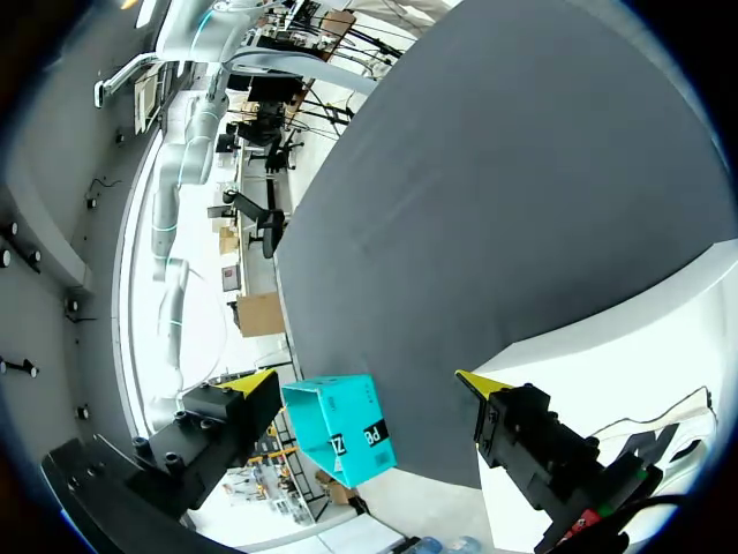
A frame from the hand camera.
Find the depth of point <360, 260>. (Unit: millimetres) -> Its depth is about 611 mm.
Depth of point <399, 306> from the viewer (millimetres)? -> I'd estimate 506 mm.
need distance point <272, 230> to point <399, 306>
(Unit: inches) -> Best guess: 92 in.
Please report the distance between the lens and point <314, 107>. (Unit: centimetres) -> That's 246 cm.
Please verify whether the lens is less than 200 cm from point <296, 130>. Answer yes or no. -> no
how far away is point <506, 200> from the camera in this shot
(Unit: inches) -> I'd estimate 12 in.
